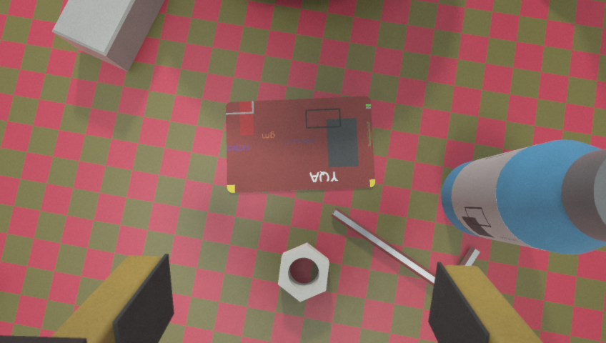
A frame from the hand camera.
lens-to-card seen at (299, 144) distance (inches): 8.0
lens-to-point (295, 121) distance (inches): 8.1
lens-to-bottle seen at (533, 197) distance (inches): 4.8
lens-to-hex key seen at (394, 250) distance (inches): 7.6
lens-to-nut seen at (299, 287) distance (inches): 7.3
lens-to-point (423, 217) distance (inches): 7.9
